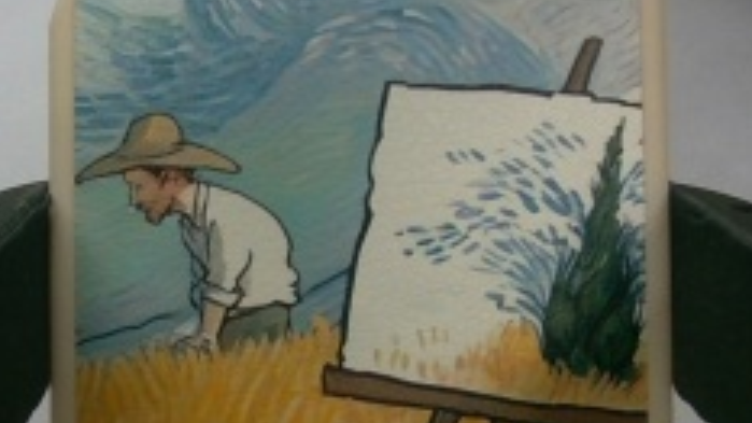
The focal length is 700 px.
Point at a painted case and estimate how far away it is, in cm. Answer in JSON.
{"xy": [363, 253], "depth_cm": 8.1}
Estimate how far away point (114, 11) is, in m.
0.082
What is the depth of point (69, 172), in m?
0.082
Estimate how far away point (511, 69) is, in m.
0.081
